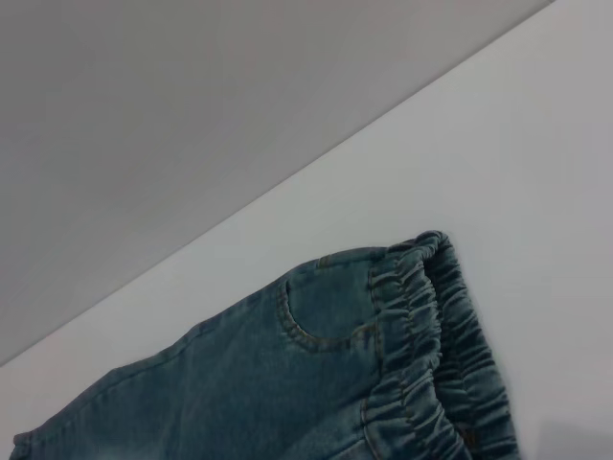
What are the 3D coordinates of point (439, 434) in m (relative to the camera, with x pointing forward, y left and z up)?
(0.280, -0.061, -0.098)

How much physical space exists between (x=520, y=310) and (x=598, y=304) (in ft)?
0.124

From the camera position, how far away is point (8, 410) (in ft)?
2.133

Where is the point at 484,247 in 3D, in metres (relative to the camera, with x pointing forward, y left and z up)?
(0.337, -0.099, -0.010)

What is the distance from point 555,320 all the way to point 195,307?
30.6cm

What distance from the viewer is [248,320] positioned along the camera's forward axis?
16.60 inches

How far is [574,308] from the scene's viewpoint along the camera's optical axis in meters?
0.288

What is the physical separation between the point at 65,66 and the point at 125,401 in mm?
279

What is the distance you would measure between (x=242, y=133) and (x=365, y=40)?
0.386 feet

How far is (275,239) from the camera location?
0.471 metres

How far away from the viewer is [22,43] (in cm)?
36.2

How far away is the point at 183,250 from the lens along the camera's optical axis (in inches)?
22.01

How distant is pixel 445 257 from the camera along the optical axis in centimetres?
34.5

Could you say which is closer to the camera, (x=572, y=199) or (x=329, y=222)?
(x=572, y=199)

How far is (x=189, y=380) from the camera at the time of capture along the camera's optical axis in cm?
44.7

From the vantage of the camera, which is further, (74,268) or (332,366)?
(74,268)

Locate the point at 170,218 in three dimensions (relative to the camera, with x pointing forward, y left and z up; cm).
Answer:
(52.5, 12.8, 1.1)

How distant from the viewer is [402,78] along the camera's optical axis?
42.7 cm

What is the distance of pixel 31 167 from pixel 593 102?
0.394m

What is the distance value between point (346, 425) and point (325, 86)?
23.7 centimetres

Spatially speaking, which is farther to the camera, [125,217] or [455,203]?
[125,217]
